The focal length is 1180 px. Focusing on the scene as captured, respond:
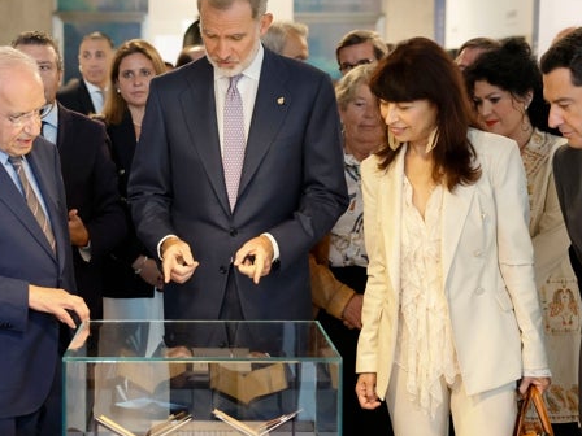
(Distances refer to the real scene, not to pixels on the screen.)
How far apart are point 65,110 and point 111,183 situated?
42cm

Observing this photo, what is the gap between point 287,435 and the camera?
236 cm

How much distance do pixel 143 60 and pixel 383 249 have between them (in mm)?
2591

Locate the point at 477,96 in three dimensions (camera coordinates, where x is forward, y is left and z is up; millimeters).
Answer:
(4688, -730, 477)

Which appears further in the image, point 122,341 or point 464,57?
point 464,57

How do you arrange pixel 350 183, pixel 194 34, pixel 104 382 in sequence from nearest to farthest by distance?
pixel 104 382 → pixel 350 183 → pixel 194 34

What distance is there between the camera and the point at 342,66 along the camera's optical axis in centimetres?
652

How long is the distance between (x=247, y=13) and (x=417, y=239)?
2.89 feet

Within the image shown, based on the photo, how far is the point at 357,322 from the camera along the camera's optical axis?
14.6 feet

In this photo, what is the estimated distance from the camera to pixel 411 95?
350cm

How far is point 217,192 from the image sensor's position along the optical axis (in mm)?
3728

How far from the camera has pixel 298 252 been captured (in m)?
3.64

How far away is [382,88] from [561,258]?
1375 mm

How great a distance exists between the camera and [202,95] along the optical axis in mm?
3795

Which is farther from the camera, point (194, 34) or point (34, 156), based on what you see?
point (194, 34)

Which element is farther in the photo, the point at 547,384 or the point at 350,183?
the point at 350,183

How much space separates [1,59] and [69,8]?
11201 mm

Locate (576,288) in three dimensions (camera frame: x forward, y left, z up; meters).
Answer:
(4.62, -1.09, -0.27)

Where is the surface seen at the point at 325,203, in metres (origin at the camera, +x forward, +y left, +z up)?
(3.72, -0.11, 0.05)

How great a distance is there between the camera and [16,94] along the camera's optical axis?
3312 mm

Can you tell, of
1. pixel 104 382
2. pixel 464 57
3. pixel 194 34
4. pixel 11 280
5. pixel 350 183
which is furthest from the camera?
pixel 194 34

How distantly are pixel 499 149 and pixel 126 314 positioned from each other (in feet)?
8.48

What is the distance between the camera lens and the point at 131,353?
235cm
